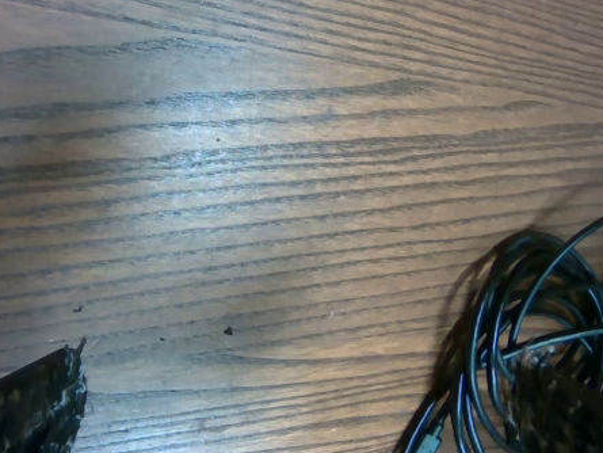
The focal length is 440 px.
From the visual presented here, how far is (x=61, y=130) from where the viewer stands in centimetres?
14.8

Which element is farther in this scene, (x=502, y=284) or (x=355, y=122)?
(x=502, y=284)

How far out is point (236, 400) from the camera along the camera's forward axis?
185mm

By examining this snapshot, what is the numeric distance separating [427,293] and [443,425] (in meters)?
0.07

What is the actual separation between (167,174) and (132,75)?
3.6 cm

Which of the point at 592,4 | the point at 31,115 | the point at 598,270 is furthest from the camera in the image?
the point at 598,270

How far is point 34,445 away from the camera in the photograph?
81 mm

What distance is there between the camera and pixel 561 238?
248 mm

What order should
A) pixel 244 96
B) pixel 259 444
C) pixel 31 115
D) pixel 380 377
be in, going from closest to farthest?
pixel 31 115
pixel 244 96
pixel 259 444
pixel 380 377

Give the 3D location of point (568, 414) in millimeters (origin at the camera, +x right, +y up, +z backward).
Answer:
(47, -33, -77)

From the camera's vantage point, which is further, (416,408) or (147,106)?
(416,408)

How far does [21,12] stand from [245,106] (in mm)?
78

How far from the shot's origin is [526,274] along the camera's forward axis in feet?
0.77

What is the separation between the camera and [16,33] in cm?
14.0

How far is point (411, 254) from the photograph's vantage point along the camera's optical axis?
0.686 feet

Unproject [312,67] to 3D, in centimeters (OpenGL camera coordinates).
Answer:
(0.4, 6.5, -17.8)

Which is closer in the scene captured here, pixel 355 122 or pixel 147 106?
pixel 147 106

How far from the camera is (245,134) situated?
172mm

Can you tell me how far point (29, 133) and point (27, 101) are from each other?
1.0 cm

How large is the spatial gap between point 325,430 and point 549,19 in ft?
0.77

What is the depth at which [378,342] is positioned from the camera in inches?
8.20

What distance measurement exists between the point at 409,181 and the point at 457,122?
0.04 meters

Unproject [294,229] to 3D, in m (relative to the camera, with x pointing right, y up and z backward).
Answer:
(-0.003, -0.001, -0.185)
